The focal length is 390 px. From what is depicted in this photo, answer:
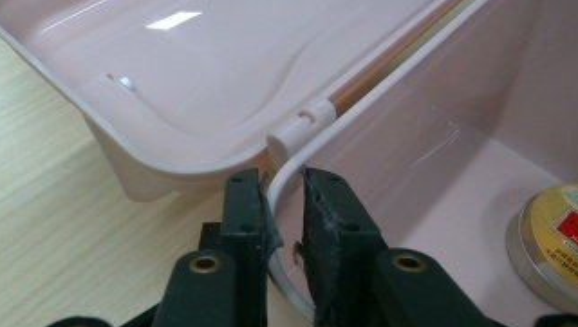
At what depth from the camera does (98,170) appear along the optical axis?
23.7 cm

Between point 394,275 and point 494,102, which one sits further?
point 494,102

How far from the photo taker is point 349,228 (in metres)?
0.078

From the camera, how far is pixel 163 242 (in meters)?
0.217

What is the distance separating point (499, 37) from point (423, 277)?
185mm

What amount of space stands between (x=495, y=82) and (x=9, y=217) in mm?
299

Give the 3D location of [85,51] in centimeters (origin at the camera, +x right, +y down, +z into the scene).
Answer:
(-10.1, -5.6, 18.7)

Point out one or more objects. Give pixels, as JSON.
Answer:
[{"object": "glossy pink plastic box", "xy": [447, 111]}]

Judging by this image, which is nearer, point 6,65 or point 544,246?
point 544,246

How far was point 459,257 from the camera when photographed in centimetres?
22.6

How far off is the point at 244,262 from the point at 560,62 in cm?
22.8

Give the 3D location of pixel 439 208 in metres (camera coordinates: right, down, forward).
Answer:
(0.089, 0.027, 0.242)

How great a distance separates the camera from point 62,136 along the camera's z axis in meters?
0.248

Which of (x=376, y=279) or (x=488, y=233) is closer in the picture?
(x=376, y=279)

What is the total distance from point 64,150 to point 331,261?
227 mm

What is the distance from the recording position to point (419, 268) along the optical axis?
7.0 cm

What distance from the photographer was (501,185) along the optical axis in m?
0.254

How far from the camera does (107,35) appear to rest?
195mm
